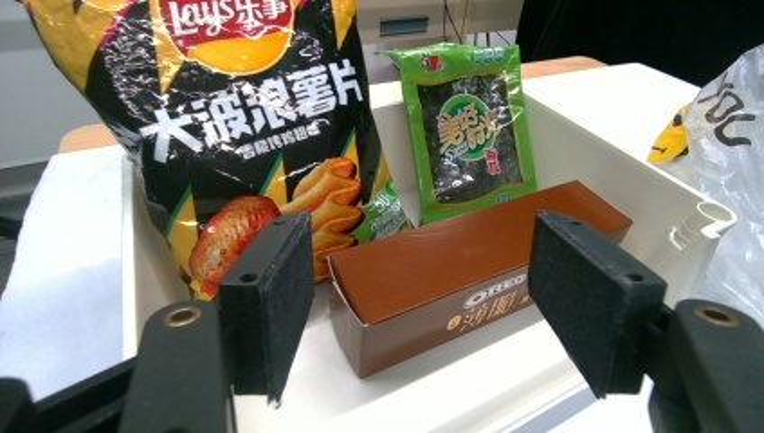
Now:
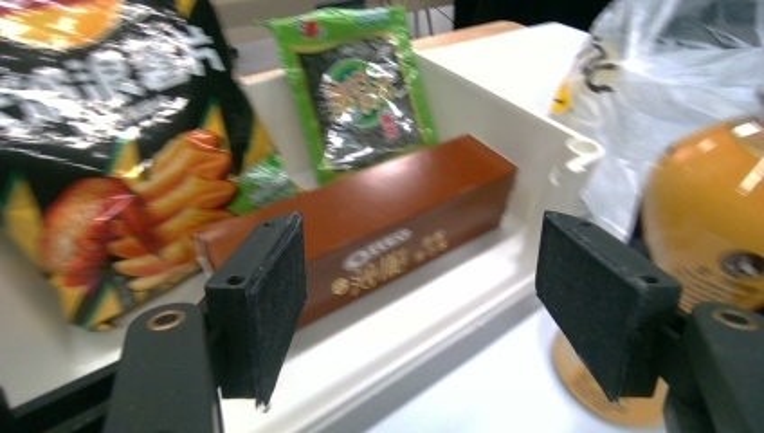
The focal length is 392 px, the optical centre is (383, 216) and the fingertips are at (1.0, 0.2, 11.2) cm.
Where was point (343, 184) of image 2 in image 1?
[461, 222]
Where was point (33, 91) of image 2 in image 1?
[214, 112]
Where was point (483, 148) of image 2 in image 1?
[595, 198]
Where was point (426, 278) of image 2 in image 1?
[527, 321]
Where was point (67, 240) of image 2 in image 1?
[218, 252]
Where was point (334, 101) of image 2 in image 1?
[444, 134]
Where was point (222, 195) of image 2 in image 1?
[349, 220]
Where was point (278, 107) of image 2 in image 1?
[391, 133]
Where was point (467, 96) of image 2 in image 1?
[577, 141]
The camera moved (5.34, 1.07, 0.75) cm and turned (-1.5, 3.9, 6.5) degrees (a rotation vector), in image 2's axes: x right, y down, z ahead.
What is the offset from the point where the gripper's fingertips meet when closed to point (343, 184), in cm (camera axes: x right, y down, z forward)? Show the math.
Match in image 1: (461, 222)
Lens distortion: small
Corrected for the turn = (461, 222) rotated by (1.5, -3.9, -6.5) degrees = (433, 204)
Shift in x = 433 − 343 = 90 px
Pixels from centre = 433 − 383 = 50 px
Depth = (focal length × move right − pixels from centre × move ahead) / shift = (392 × 5.34 − 50 × 0.75) / 90 = (2093.28 − 37.5) / 90 = 2055.78 / 90 = 22.8 cm
Right of the camera = (x − centre x) × depth / focal length = (343 − 383) × 22.8 / 392 = -2.3 cm
Down from the camera = (y − centre y) × depth / focal length = (184 − 216) × 22.8 / 392 = -1.9 cm
From the fingertips = (right, down, depth) − fingertips = (-2.3, -1.9, 22.8) − (1.0, 0.2, 11.2) = (-3.3, -2.1, 11.6) cm
If I closed now, would that point be between the fingertips? no
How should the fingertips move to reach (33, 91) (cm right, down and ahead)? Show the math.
Match in image 1: (214, 112)
Lens distortion: small
Corrected for the turn = (214, 112) rotated by (1.5, -3.9, -6.5) degrees = (168, 119)
Shift in x = 168 − 33 = 135 px
Pixels from centre = 168 − 383 = -215 px
Depth = (focal length × move right − pixels from centre × move ahead) / shift = (392 × 5.34 − (-215) × 0.75) / 135 = (2093.28 − (-161.25)) / 135 = 2254.53 / 135 = 16.7 cm
Right of the camera ≈ -15.1 cm
Down from the camera ≈ -5.4 cm
From the fingertips = (right, down, depth) − fingertips = (-15.1, -5.4, 16.7) − (1.0, 0.2, 11.2) = (-16.1, -5.6, 5.5) cm
If I closed now, would that point be between the fingertips? no
